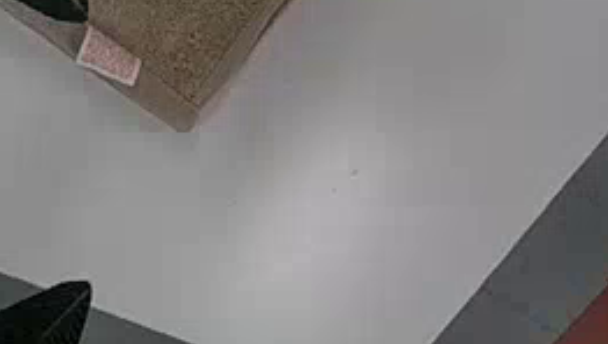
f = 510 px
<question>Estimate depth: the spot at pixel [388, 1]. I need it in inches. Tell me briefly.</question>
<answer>From the lens, the spot at pixel [388, 1] is about 11.5 in away.</answer>
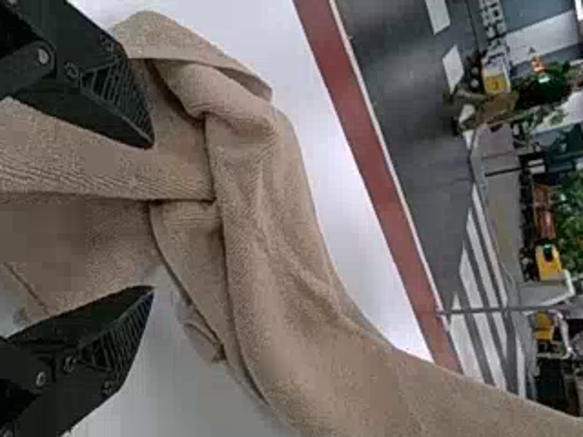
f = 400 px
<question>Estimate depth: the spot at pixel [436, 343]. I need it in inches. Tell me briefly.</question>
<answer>From the lens, the spot at pixel [436, 343] is about 126.7 in away.</answer>
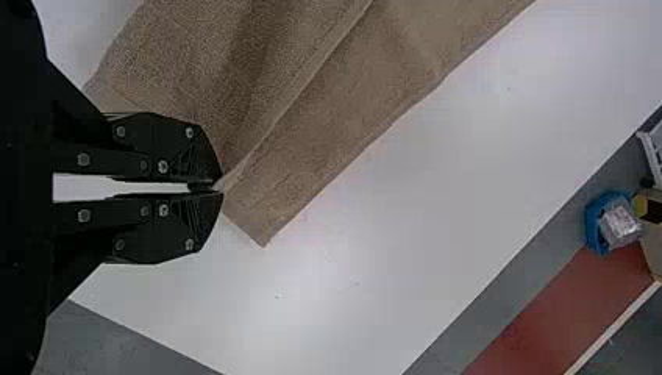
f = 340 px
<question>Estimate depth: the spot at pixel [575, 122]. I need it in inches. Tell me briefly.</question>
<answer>From the lens, the spot at pixel [575, 122] is about 16.0 in away.</answer>
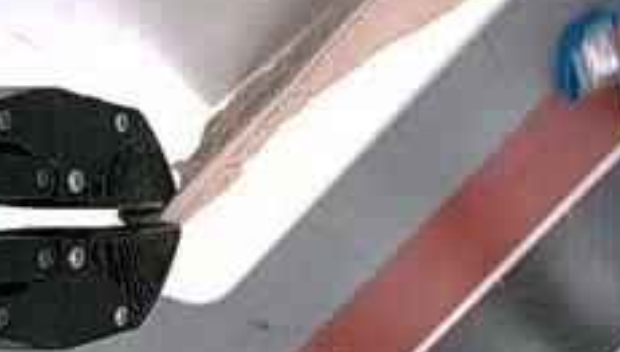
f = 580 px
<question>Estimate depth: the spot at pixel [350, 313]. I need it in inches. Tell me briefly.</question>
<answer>From the lens, the spot at pixel [350, 313] is about 94.3 in away.</answer>
